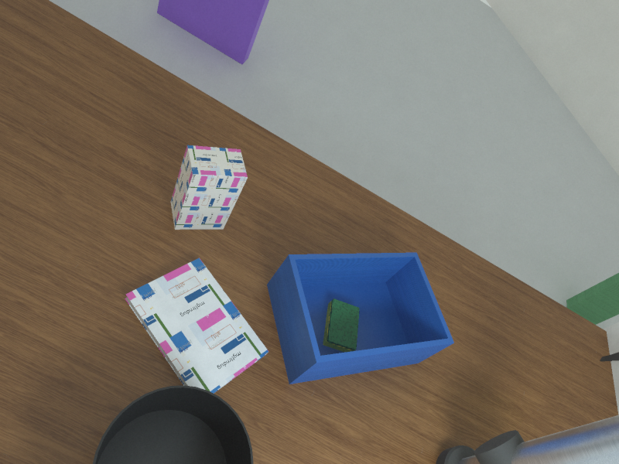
Prompt: What distance separates the book at (196, 327) from the camera, in centimetres? Digits only.
Response: 78.8

Prompt: Order the spot at (145, 275) and the spot at (398, 297) by distance to the camera: which is closest?
Response: spot at (145, 275)

Prompt: Range to the box at (207, 187), in centimetres? Digits only.
Response: 81.1

